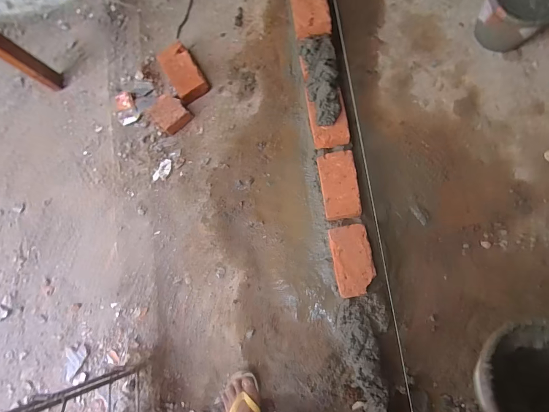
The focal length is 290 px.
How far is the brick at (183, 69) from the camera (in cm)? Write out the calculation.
Opposite edges: (166, 47), (198, 98)
Physical size ≈ 20.4 cm
Apparent size = √((198 − 166)² + (98 − 47)²) = 60 px
Depth = focal length × physical size / apparent size = 290 × 20.4 / 60 = 98.6 cm
